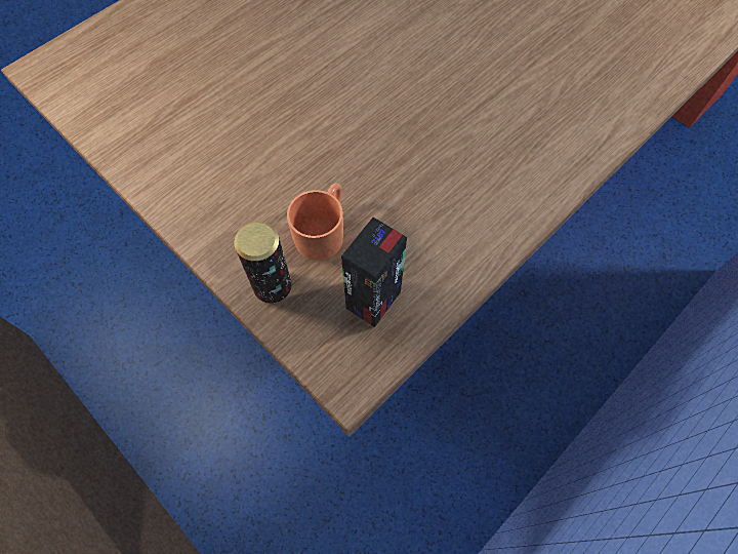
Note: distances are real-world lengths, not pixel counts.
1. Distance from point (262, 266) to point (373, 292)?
~5.3in
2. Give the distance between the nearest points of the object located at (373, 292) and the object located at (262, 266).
~3.2in
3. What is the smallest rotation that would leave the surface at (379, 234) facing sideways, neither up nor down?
~90 deg
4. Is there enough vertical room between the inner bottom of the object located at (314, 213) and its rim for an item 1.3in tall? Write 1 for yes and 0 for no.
1
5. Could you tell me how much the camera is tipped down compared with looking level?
~64 deg
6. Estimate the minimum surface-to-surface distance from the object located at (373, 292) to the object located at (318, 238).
~2.3in
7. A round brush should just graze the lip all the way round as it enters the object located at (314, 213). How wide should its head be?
~2.7in
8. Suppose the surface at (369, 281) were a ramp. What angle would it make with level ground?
~90 deg
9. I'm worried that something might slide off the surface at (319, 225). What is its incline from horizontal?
~0 deg
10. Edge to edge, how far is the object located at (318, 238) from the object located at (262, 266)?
~1.3in
